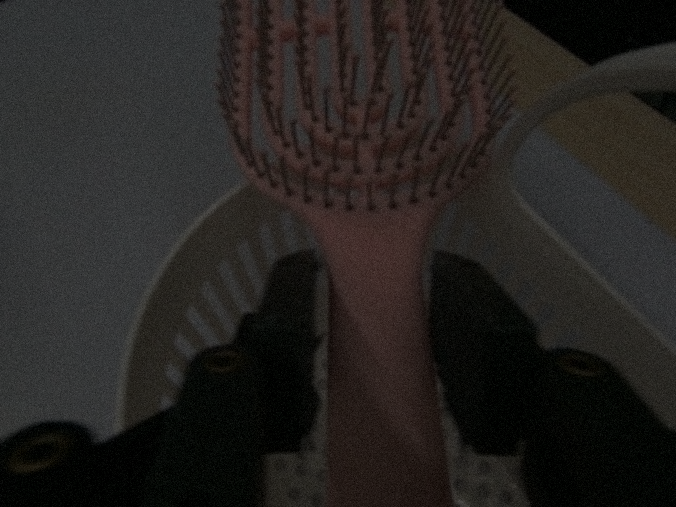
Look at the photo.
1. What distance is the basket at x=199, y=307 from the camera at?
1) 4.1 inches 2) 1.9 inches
1
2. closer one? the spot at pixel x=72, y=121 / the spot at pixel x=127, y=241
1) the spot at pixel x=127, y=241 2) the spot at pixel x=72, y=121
1
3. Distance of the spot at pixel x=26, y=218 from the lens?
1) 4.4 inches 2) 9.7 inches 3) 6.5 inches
2
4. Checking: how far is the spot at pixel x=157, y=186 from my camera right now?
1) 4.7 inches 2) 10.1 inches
2
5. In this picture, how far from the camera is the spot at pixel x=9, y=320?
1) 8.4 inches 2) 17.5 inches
1
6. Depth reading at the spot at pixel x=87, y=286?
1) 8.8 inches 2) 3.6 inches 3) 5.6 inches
1
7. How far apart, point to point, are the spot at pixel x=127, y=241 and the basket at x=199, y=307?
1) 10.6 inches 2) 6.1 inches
2
